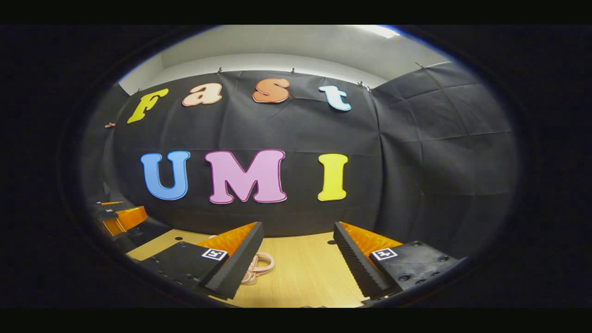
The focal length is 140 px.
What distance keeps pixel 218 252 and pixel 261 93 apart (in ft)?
2.445

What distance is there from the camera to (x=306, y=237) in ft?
2.387

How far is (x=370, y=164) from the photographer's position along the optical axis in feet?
2.451

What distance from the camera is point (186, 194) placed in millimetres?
544

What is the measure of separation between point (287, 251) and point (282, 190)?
1.137ft

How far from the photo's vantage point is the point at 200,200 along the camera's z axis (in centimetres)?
56.6

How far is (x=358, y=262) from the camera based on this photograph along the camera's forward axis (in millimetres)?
69

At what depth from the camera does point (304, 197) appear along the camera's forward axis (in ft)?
2.210

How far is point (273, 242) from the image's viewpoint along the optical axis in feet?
2.196

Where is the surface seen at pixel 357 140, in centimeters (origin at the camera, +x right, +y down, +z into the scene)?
(34.4, -23.9, 71.0)

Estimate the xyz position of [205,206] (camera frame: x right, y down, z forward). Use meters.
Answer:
(-0.455, 0.161, 0.575)

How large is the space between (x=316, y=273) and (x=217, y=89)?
3.699 feet

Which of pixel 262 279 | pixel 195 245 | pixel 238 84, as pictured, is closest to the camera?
pixel 195 245

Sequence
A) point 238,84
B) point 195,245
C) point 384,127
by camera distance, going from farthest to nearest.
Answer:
point 384,127 > point 238,84 > point 195,245

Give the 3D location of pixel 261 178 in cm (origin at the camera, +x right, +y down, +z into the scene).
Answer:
(-15.6, 0.5, 61.3)

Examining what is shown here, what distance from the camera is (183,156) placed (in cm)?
51.9

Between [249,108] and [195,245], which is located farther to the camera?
[249,108]

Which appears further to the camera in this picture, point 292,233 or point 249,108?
point 292,233

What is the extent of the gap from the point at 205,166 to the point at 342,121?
0.749 m

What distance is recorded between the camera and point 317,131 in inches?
25.61

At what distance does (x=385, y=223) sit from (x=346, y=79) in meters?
1.171

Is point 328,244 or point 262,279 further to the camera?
point 328,244

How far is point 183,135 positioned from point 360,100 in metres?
1.085
